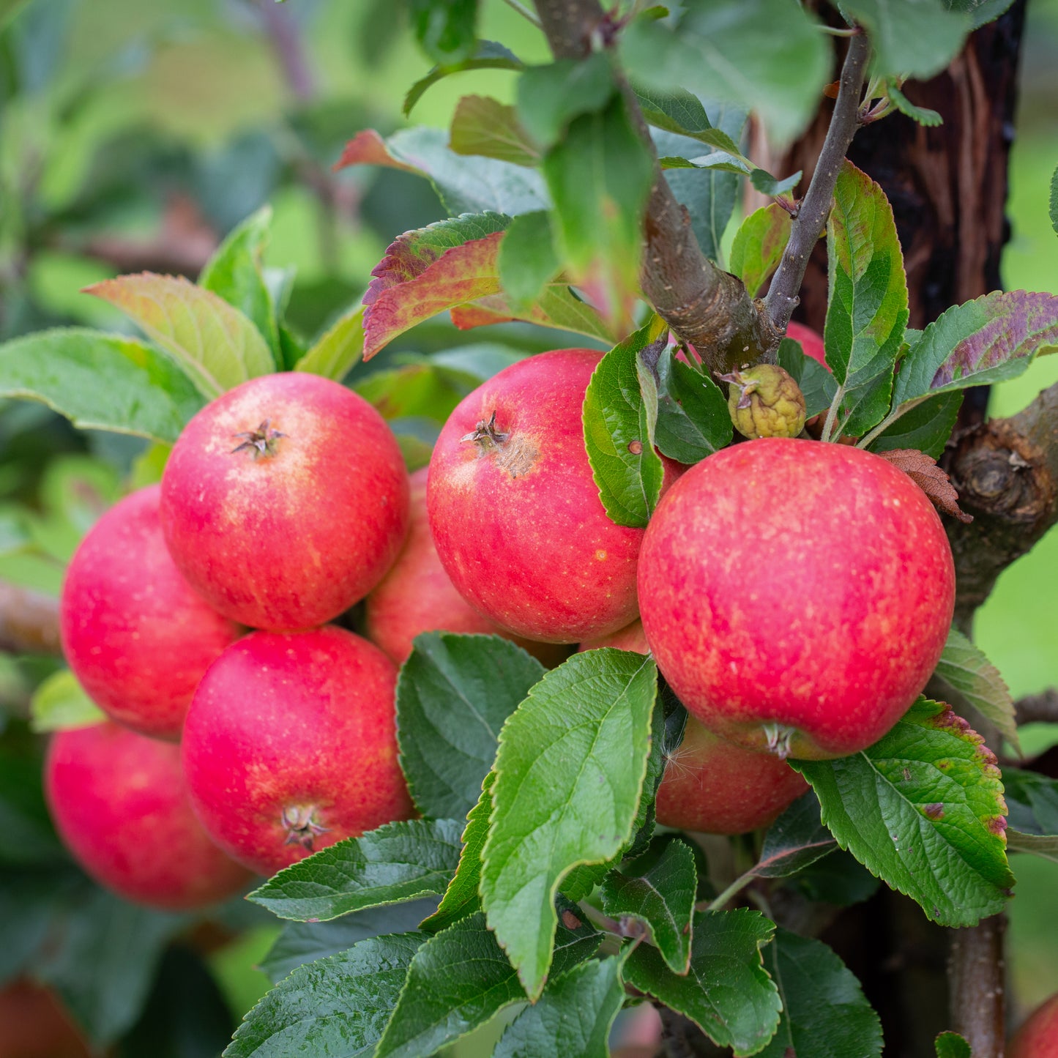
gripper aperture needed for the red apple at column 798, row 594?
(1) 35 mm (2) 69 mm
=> 2
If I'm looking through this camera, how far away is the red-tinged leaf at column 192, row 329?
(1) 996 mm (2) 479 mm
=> 2
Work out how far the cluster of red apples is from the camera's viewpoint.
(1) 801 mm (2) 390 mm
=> 2
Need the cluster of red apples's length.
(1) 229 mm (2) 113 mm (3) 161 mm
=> 1
